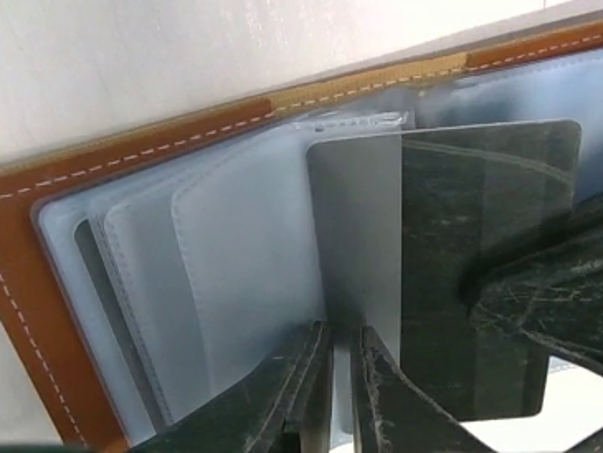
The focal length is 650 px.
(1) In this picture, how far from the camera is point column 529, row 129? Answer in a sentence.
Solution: The estimated depth of point column 529, row 129 from the camera is 12.8 cm.
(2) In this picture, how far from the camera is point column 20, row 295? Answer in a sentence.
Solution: The estimated depth of point column 20, row 295 from the camera is 11.9 cm.
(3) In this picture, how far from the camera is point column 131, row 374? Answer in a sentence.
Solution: The estimated depth of point column 131, row 374 from the camera is 13.1 cm.
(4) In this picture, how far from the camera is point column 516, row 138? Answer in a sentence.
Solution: The estimated depth of point column 516, row 138 from the camera is 12.8 cm.
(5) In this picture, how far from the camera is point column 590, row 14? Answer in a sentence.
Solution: The estimated depth of point column 590, row 14 from the camera is 14.8 cm.
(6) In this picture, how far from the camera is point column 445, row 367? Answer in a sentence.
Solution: The estimated depth of point column 445, row 367 from the camera is 15.7 cm.
